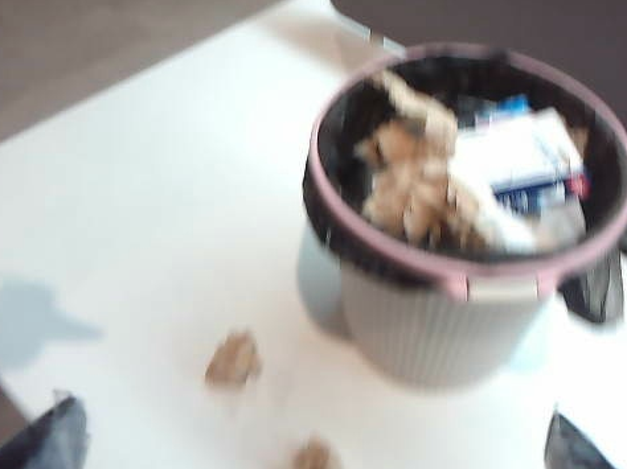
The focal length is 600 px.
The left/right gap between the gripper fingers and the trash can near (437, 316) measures 2.1 inches right.
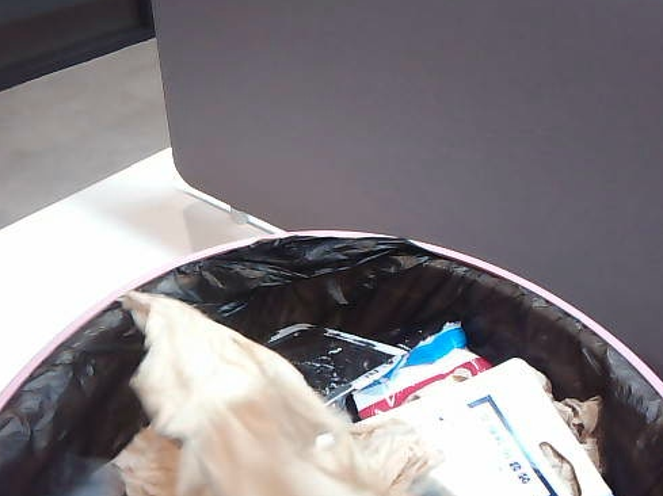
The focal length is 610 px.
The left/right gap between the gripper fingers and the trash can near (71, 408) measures 3.3 inches left.
